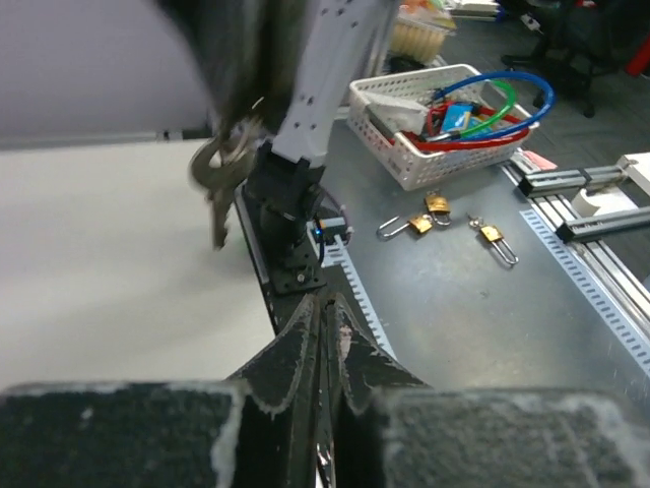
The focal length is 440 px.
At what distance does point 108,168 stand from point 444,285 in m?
0.51

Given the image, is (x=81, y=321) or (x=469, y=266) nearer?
(x=81, y=321)

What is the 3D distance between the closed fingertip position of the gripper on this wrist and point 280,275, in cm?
42.2

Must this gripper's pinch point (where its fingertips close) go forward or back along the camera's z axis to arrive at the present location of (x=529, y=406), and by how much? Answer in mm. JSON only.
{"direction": "back", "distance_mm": 117}

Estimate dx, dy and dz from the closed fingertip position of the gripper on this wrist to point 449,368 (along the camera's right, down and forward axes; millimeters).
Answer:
(152, 133, 383)

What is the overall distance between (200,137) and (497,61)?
279.2 cm

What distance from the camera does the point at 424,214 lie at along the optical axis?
0.70 meters

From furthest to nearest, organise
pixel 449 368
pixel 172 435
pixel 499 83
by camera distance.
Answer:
pixel 499 83
pixel 449 368
pixel 172 435

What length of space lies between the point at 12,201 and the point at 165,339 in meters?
0.29

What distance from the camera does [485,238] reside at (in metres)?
0.69

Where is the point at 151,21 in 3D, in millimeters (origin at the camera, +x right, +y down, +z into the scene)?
(-254, -325, 642)

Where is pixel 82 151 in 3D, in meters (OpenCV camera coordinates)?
(-0.360, -0.137, 0.652)

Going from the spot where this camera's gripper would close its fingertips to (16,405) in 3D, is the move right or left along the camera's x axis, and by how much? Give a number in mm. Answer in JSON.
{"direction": "left", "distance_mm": 23}

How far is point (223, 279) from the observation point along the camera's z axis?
1.826ft

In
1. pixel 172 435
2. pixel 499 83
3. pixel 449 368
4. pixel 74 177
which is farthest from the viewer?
pixel 499 83

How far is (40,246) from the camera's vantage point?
53.7 centimetres

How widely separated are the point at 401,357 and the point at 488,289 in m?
0.18

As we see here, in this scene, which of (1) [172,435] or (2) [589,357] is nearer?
(1) [172,435]

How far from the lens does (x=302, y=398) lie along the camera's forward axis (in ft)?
0.22

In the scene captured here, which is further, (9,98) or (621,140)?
(621,140)

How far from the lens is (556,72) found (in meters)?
2.97

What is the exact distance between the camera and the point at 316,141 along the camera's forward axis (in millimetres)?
486

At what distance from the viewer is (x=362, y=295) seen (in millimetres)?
579

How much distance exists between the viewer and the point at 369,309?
567 mm

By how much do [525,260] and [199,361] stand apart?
19.76 inches

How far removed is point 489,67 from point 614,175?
2315 mm

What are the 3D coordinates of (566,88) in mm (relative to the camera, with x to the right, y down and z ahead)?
(1621, -1040, 2917)
